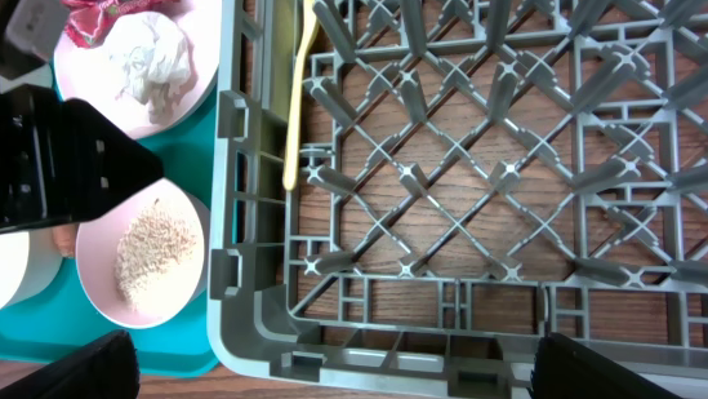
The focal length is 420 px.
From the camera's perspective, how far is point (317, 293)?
319 mm

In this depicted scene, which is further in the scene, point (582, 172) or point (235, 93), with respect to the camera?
point (582, 172)

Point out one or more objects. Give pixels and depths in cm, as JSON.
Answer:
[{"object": "crumpled white napkin", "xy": [152, 54], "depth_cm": 34.3}, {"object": "red packet", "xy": [119, 1], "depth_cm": 34.2}, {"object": "plate", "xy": [99, 66], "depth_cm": 38.3}]

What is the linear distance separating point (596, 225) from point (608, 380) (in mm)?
238

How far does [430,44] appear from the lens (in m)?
0.310

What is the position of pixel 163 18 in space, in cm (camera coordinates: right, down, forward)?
(-16.2, -15.3, 34.5)

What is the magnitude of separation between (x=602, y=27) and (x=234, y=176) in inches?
10.18

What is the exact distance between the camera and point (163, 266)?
0.337m

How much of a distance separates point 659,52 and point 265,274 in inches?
11.81

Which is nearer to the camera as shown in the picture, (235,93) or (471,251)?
(235,93)

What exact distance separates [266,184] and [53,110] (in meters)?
0.135

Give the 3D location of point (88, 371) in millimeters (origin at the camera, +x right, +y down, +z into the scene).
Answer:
(-49, 32, 75)

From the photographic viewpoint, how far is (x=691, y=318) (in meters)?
0.256

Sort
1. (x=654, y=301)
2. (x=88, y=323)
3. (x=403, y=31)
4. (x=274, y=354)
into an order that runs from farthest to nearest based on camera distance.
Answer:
(x=88, y=323) → (x=403, y=31) → (x=654, y=301) → (x=274, y=354)

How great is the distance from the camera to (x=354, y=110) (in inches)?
12.32

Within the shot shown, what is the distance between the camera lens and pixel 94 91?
38.2 cm

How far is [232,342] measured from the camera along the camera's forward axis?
23.6cm

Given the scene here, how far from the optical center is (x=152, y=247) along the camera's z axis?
0.343m
